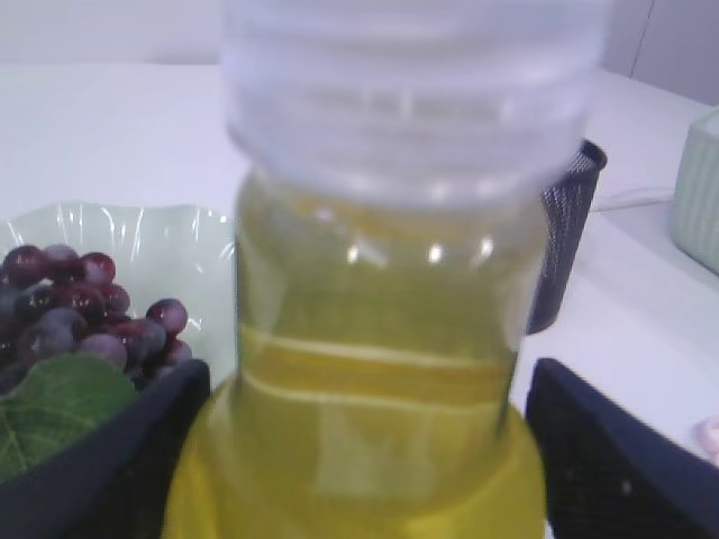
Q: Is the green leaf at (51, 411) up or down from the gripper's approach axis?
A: In gripper coordinates, pointing straight at the green leaf at (51, 411) requires the gripper to move down.
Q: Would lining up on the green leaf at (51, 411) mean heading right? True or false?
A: false
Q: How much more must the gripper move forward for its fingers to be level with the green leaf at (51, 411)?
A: In the gripper's forward direction, the gap from the tips to the green leaf at (51, 411) measures 4.8 centimeters.
